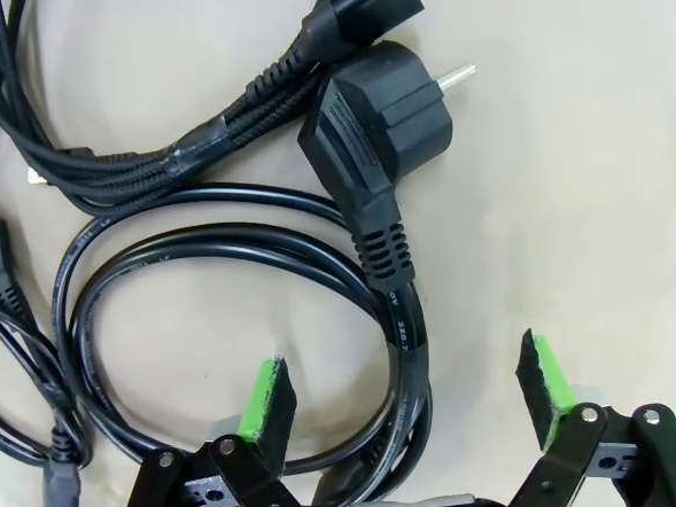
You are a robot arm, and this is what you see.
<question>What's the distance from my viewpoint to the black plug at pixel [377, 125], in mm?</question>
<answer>103 mm.</answer>
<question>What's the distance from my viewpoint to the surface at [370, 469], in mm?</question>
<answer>150 mm.</answer>
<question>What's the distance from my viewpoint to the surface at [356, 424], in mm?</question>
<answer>174 mm.</answer>
